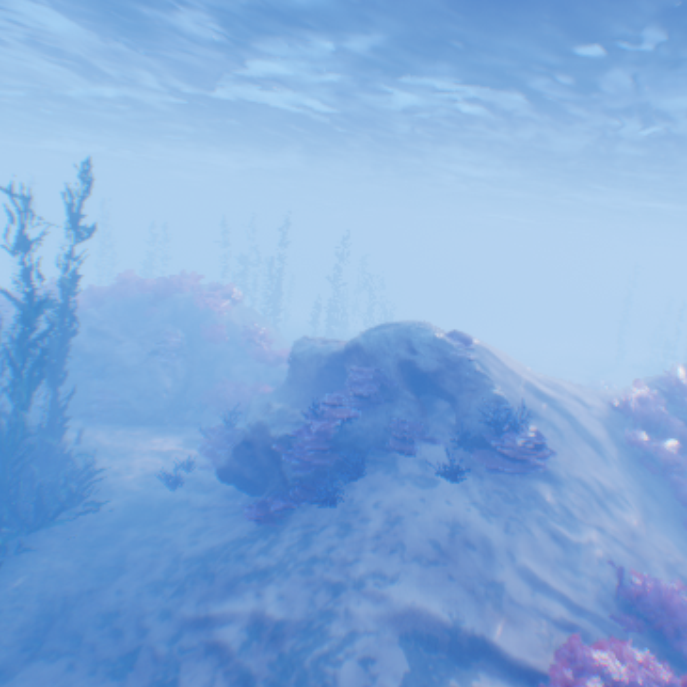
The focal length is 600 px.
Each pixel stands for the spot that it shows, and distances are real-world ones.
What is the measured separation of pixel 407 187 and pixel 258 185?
797 inches

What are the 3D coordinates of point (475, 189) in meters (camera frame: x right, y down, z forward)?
(10.35, -12.13, 44.86)

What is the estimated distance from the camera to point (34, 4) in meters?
18.5

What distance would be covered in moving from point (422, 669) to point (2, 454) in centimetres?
947

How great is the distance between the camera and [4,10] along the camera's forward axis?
63.9 feet

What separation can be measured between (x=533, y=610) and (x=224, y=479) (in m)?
7.26

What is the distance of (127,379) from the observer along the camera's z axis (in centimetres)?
2094

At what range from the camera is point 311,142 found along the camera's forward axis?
34808 mm

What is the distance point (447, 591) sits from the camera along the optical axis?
9.44 m

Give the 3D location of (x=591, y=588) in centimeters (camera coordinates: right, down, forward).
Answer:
(420, 401, 1028)

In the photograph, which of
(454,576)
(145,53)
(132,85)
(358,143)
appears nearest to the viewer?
(454,576)

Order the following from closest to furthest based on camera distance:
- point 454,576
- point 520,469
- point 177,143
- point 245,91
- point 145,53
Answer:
point 454,576, point 520,469, point 145,53, point 245,91, point 177,143

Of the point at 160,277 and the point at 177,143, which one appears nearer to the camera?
the point at 160,277

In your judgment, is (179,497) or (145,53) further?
(145,53)

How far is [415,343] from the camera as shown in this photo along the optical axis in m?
13.2

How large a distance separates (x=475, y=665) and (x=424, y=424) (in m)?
4.76

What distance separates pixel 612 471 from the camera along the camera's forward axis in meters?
13.0

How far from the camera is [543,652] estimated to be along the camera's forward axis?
894 centimetres

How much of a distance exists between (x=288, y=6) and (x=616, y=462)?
14.3 m

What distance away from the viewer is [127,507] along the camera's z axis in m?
14.0

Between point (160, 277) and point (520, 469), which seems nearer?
point (520, 469)

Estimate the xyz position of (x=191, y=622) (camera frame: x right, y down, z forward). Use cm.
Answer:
(-223, 411, 1000)

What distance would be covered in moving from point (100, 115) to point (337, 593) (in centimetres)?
3428
